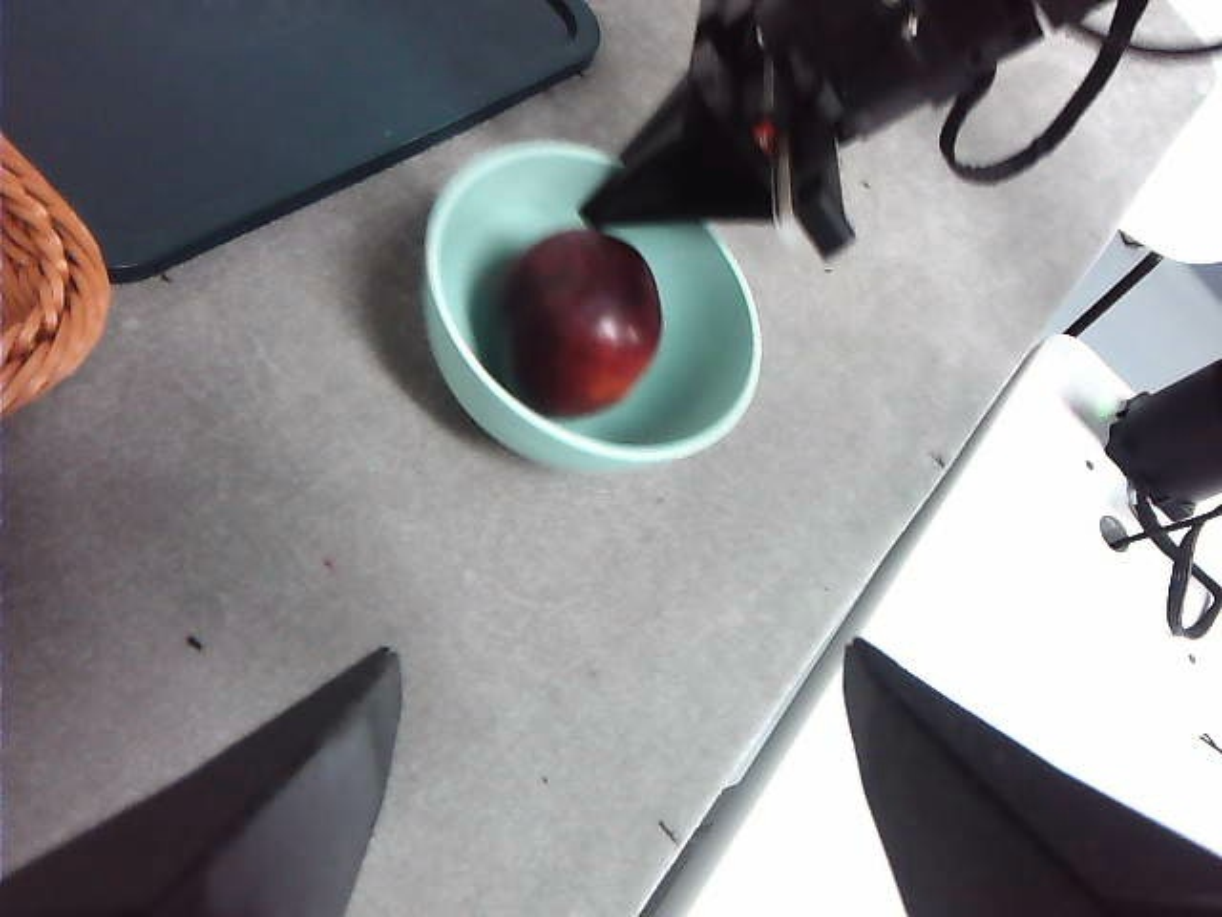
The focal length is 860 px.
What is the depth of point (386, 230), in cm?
33.2
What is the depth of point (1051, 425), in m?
0.46
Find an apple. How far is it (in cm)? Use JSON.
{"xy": [583, 310], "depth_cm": 28.0}
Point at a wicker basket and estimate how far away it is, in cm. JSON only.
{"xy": [58, 287], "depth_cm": 21.2}
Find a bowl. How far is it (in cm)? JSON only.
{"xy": [520, 191], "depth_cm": 31.0}
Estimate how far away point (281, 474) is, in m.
0.28
